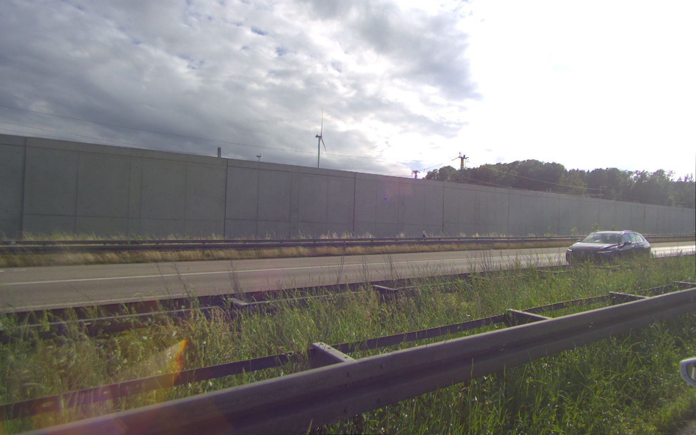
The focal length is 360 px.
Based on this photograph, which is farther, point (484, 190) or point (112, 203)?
point (484, 190)

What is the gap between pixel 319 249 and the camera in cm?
2021

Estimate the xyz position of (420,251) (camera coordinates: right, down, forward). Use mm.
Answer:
(4300, 1827, 21978)

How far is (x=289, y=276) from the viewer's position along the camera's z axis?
1069 centimetres

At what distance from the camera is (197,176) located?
22.6m

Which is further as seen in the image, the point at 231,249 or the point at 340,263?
the point at 231,249

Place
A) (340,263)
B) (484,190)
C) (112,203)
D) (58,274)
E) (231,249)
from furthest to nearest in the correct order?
(484,190)
(112,203)
(231,249)
(340,263)
(58,274)

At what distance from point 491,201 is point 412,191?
11.1 metres

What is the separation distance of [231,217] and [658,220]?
7130 centimetres

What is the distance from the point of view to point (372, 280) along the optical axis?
970cm

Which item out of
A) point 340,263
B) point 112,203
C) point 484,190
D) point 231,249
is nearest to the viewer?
point 340,263

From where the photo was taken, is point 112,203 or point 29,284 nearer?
point 29,284

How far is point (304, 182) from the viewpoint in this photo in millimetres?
26515

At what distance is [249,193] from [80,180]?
30.3 feet

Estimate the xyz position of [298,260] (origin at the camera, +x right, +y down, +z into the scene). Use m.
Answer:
(-2.26, 1.68, 15.33)

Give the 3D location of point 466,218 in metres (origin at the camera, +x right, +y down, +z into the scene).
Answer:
(11.68, -0.16, 35.98)

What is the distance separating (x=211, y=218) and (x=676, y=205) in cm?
8024

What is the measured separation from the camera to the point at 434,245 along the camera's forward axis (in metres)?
24.9

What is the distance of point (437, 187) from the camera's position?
33673 millimetres

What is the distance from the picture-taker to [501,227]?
38725 mm

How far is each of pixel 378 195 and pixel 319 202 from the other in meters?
5.64

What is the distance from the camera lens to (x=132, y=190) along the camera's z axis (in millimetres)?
20759

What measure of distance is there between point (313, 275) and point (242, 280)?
222cm
